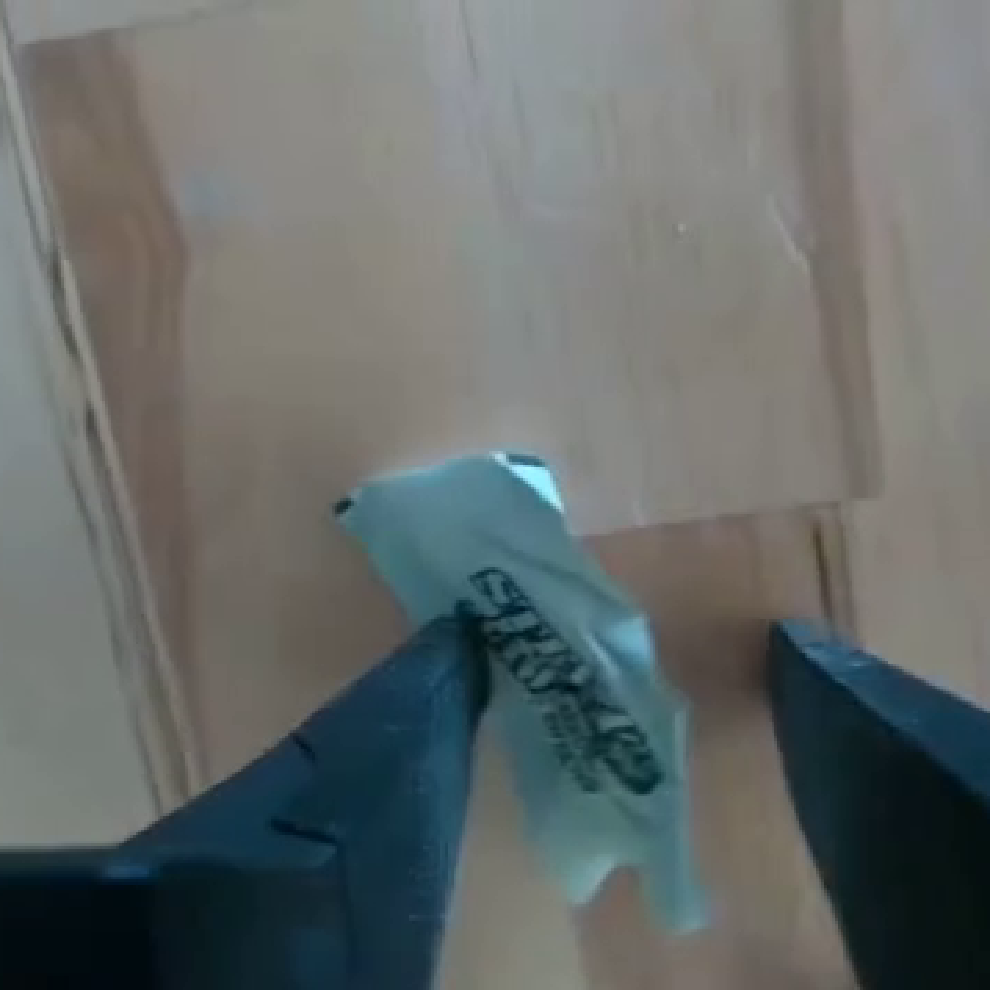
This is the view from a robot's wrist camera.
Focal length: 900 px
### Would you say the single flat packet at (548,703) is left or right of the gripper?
Left

